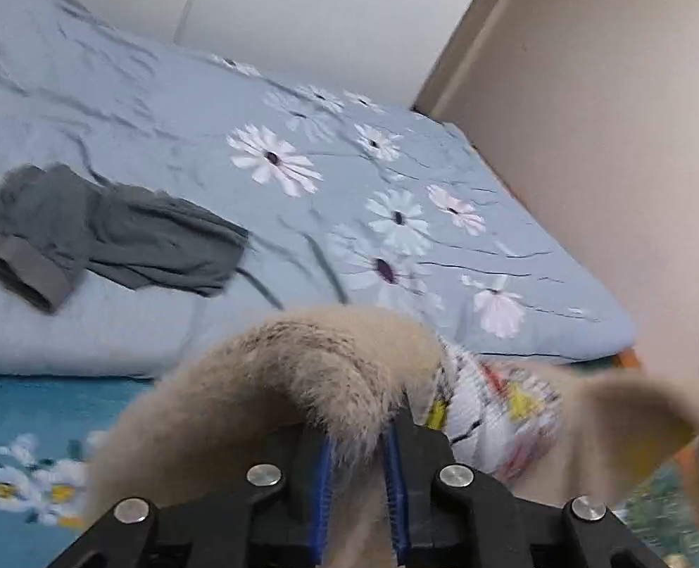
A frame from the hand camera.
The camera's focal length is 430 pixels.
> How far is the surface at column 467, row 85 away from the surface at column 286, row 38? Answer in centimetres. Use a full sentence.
The surface at column 467, row 85 and the surface at column 286, row 38 are 218 cm apart.
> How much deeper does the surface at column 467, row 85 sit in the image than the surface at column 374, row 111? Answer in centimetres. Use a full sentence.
From the viewpoint, the surface at column 467, row 85 is farther than the surface at column 374, row 111 by approximately 180 cm.
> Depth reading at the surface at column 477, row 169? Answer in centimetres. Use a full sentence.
Looking through the camera, the surface at column 477, row 169 is about 132 cm away.
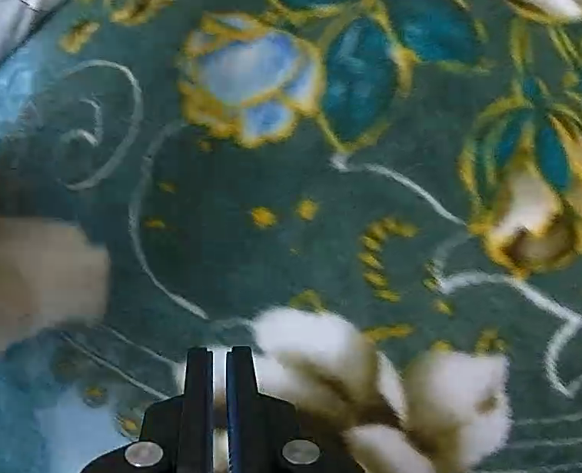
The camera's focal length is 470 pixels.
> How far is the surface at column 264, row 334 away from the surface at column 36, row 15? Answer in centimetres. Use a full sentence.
The surface at column 264, row 334 and the surface at column 36, row 15 are 28 cm apart.
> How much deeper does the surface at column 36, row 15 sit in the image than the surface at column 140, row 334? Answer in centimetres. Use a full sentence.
From the viewpoint, the surface at column 36, row 15 is farther than the surface at column 140, row 334 by approximately 6 cm.
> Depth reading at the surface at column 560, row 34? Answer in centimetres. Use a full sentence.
Looking through the camera, the surface at column 560, row 34 is about 17 cm away.
